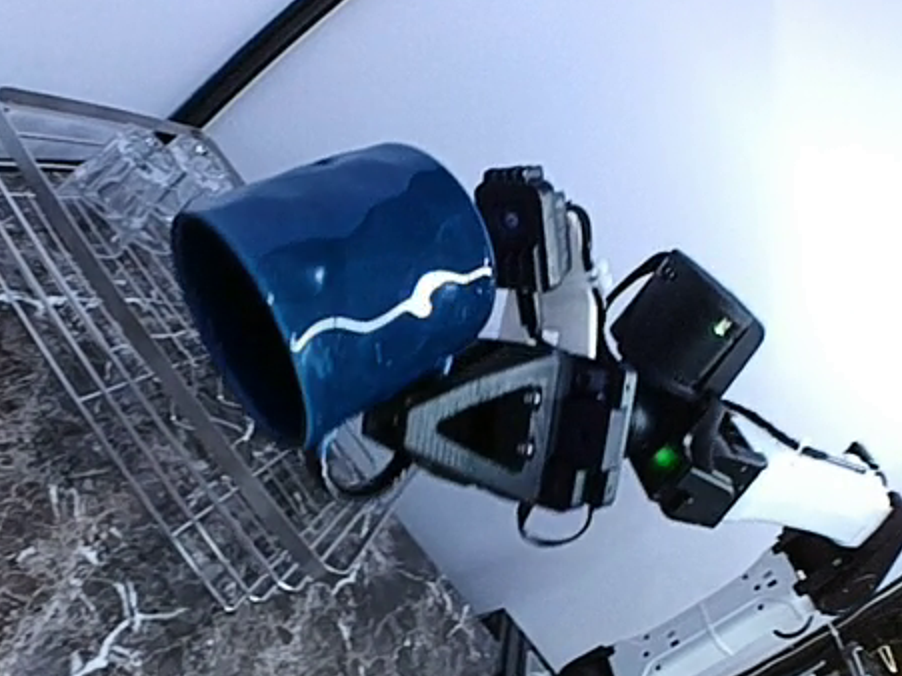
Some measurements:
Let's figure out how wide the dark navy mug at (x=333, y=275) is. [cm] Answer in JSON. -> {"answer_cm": 10.2}
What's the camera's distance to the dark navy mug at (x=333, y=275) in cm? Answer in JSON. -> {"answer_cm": 18.8}
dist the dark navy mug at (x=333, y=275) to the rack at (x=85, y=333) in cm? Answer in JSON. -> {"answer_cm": 38.6}
